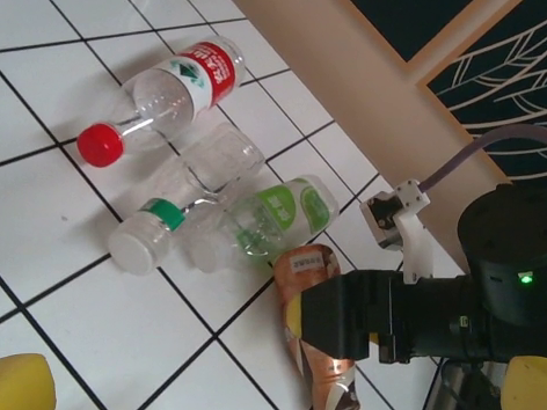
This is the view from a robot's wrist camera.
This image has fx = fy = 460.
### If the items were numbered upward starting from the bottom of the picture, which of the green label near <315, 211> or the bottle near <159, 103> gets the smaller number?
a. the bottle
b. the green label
b

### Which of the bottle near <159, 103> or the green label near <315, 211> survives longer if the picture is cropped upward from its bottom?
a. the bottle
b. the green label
a

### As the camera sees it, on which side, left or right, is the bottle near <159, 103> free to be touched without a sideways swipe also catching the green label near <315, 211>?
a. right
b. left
b

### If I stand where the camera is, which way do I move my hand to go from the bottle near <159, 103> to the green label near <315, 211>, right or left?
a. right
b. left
a

